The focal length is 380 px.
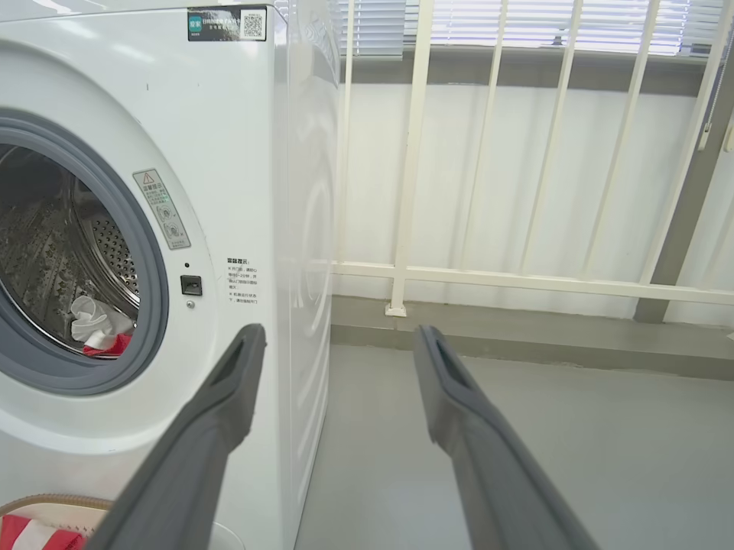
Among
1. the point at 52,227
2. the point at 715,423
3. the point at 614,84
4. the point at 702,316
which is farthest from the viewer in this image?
the point at 702,316

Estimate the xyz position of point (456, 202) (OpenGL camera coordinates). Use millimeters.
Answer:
(289, 238, -1301)

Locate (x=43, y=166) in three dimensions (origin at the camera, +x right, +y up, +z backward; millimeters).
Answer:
(-573, 196, -612)

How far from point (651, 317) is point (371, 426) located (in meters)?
1.197

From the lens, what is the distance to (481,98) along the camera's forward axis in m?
1.220

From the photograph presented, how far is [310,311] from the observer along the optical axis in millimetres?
532

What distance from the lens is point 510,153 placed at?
1.252 m

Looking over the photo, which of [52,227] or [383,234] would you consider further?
[383,234]

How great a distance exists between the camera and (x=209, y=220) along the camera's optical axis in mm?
337

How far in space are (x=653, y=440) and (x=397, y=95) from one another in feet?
3.782

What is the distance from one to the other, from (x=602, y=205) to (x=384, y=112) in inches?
28.20

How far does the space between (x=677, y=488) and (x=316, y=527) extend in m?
0.731

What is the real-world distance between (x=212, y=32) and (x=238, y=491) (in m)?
0.485

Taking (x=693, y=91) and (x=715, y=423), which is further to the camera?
(x=693, y=91)

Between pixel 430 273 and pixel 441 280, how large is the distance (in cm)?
4.6

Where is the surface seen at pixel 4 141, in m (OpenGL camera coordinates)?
(-0.361, 0.135, -0.337)

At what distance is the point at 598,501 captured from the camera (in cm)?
71.8

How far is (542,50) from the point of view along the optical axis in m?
1.168

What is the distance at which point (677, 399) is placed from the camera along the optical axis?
1085mm

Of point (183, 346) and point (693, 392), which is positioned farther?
point (693, 392)

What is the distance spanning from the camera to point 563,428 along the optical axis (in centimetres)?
92.7

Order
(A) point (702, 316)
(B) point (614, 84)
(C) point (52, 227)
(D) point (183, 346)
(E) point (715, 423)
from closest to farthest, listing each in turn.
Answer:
(D) point (183, 346) → (C) point (52, 227) → (E) point (715, 423) → (B) point (614, 84) → (A) point (702, 316)

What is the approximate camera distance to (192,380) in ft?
1.335
